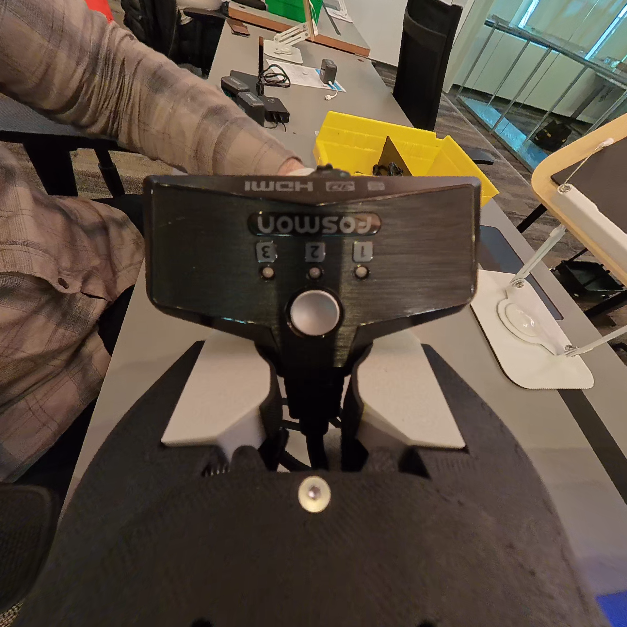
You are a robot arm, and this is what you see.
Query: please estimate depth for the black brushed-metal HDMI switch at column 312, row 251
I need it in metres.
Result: 0.08m or so.
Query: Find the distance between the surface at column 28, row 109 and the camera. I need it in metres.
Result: Roughly 0.41m.
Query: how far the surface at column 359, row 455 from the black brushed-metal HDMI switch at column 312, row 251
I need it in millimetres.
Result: Looks like 202mm.
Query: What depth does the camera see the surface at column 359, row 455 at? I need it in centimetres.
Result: 22cm, roughly.
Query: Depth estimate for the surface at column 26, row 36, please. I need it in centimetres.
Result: I'd say 24cm.
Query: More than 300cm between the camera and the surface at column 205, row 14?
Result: nope
